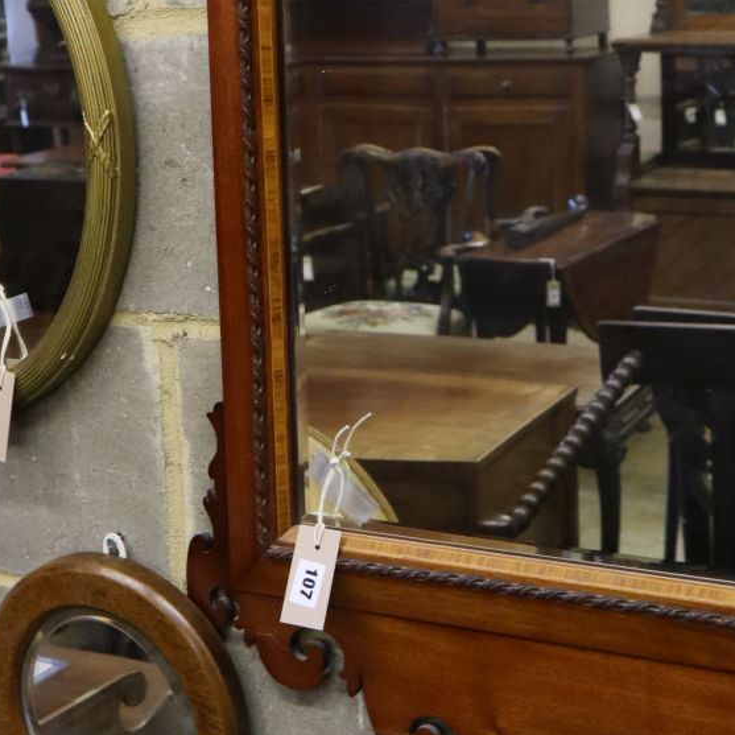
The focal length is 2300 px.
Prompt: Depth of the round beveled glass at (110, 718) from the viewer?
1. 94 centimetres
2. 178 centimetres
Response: 2

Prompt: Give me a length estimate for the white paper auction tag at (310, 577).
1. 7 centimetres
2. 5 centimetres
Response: 1

